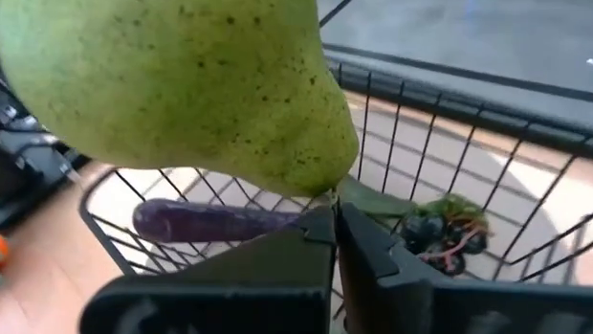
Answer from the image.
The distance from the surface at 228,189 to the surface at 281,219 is 10.4 centimetres.
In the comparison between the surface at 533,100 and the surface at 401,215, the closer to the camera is the surface at 401,215.
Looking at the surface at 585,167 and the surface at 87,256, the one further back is the surface at 87,256.
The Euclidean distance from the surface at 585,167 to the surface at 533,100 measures 132.2 centimetres.
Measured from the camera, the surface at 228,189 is 36.3 centimetres away.
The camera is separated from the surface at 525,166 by 30.2 centimetres.
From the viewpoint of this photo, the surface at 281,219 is 28.6 centimetres away.
